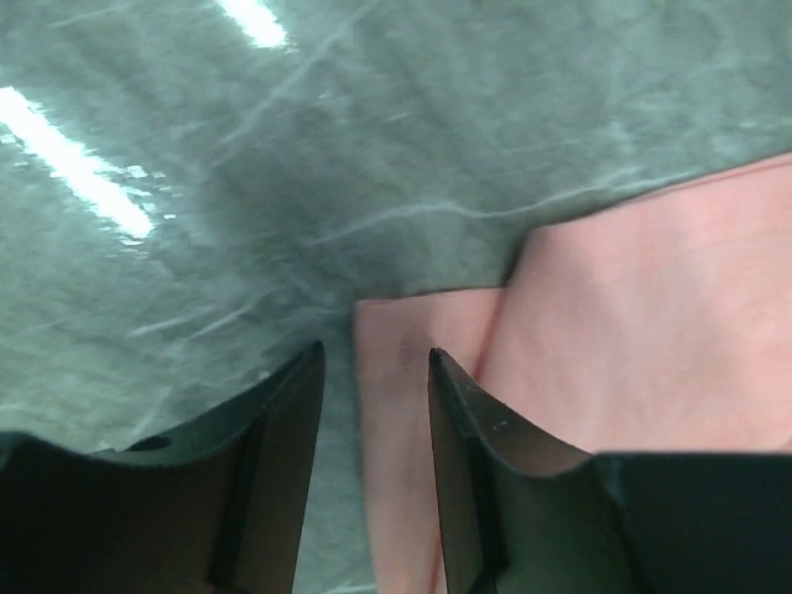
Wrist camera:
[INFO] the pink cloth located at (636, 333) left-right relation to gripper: Right
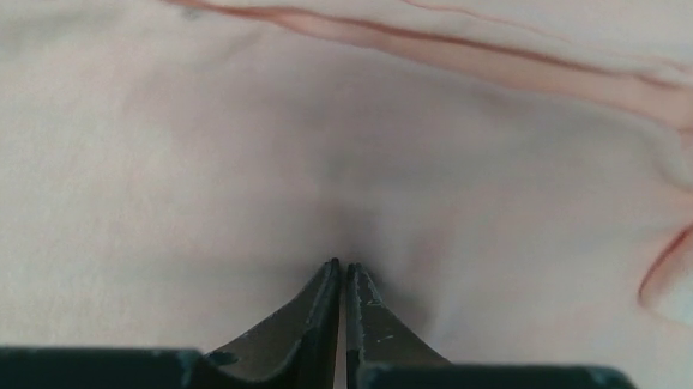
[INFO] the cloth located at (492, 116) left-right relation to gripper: Right
